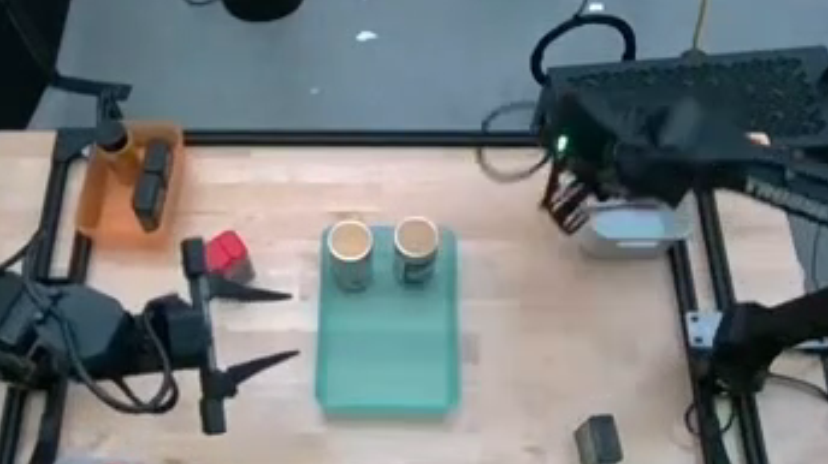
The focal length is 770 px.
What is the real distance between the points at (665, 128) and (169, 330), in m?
0.475
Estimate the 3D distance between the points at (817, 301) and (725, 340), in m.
0.123
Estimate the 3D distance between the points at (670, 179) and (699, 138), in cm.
4.3
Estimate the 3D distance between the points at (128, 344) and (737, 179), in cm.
56.1
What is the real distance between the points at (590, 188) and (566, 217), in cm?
4.3
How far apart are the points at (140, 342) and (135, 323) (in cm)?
1.8
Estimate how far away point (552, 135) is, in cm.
75.4
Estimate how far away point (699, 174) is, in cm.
68.4
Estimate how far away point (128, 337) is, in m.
0.684
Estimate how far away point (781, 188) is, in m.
0.664
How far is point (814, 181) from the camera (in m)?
0.663
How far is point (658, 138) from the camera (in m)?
0.696
